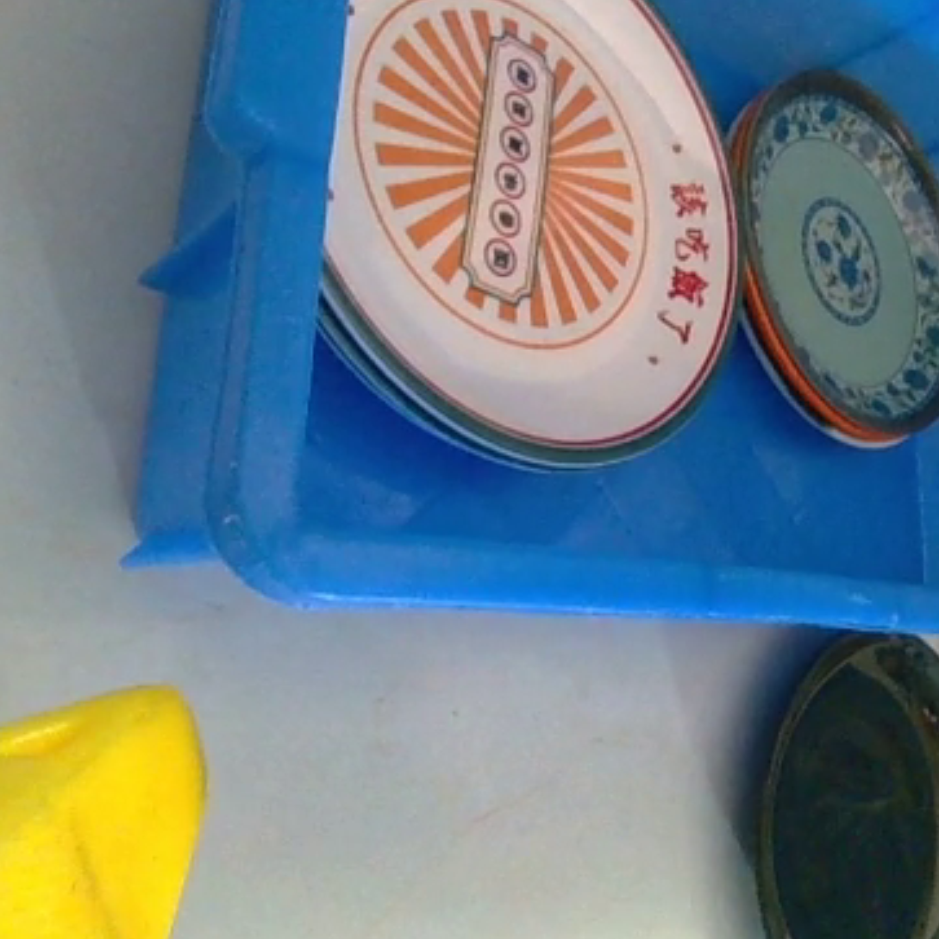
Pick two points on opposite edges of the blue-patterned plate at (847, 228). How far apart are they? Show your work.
True span ≈ 15.0 cm
Edge pixels: (838, 77), (869, 440)
Span in pixels = √((869 - 838)² + (440 - 77)²) = 364 px
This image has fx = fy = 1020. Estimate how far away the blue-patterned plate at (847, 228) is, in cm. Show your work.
Distance from the camera = focal length × true span / span in pixels = 1020 × 15.0 / 364 = 42.0 cm
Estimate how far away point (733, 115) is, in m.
0.420
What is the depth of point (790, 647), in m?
0.380
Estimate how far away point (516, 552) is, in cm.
19.0
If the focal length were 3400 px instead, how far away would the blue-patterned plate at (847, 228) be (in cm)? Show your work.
Distance from the camera = focal length × true span / span in pixels = 3400 × 15.0 / 364 = 140.1 cm
